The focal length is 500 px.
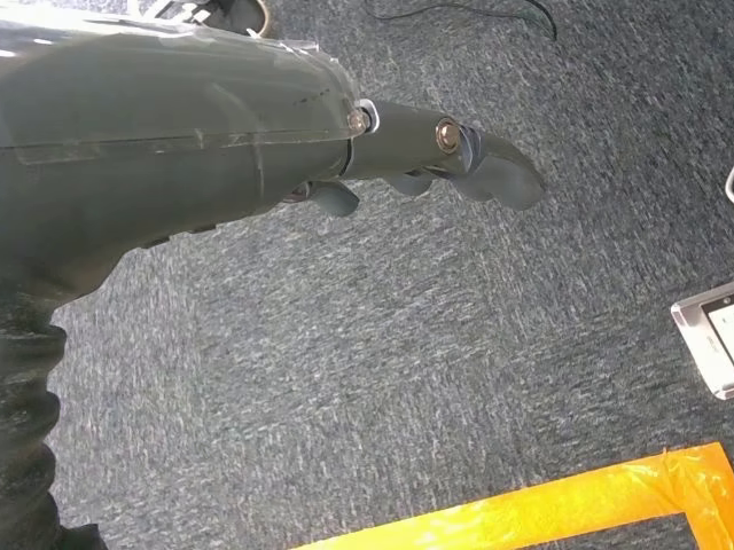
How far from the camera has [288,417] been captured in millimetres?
704

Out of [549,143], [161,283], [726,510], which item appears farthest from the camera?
[161,283]

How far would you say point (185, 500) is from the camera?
29.37 inches

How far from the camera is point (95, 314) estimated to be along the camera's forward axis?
0.929 m

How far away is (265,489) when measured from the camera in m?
0.692

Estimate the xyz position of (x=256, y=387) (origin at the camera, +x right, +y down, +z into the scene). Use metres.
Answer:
(-0.160, 0.166, 0.741)

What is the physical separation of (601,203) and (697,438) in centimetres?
28.2

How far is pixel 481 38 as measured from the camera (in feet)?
2.344

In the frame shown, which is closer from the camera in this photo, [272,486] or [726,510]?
[726,510]

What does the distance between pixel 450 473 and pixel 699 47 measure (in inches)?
24.22

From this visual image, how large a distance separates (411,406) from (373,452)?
0.077m

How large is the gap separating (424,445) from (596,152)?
1.399 feet

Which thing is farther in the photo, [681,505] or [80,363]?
[80,363]

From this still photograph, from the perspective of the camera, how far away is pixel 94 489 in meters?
0.829

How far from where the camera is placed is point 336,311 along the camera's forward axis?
71.4 centimetres

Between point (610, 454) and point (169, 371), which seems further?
point (169, 371)

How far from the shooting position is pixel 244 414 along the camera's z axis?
0.738 metres

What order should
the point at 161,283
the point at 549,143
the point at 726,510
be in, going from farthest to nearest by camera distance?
the point at 161,283 > the point at 549,143 > the point at 726,510

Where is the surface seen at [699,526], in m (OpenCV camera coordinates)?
(0.329, 0.250, 0.464)

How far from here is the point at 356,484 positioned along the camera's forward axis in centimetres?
63.7

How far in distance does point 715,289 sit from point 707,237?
0.061 meters

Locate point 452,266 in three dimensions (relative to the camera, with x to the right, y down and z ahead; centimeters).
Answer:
(11.5, -1.2, 65.2)

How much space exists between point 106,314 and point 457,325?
2.125 feet
